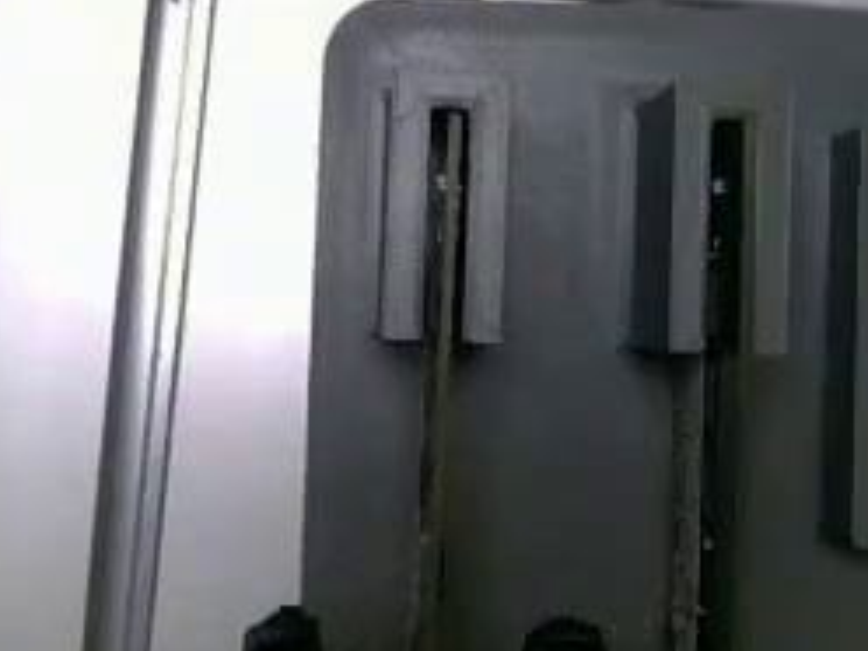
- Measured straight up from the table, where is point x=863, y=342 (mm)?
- It's 17 millimeters up.
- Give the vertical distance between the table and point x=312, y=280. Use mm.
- It's 0 millimeters up.
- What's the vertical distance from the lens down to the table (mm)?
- It's 204 millimeters up.
